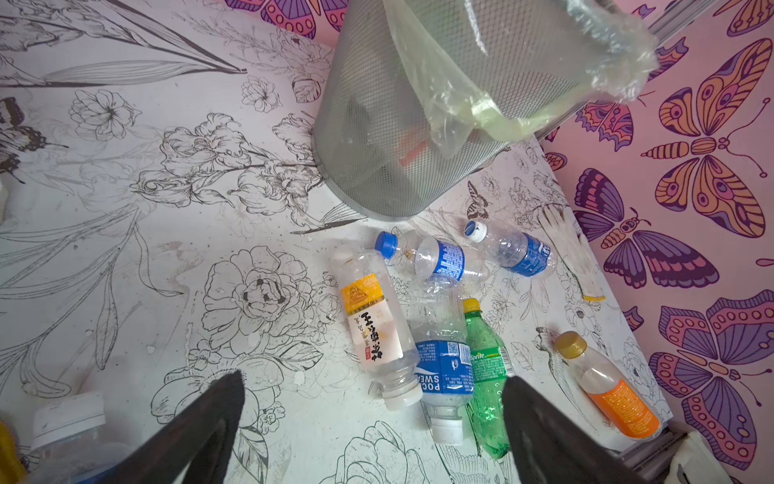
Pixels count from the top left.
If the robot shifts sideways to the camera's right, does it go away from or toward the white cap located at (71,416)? away from
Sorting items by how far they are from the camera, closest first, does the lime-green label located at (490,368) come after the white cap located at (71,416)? yes
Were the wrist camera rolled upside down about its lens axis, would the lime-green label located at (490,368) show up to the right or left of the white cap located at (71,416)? left
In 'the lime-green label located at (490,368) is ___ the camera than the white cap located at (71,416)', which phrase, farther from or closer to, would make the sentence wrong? closer to
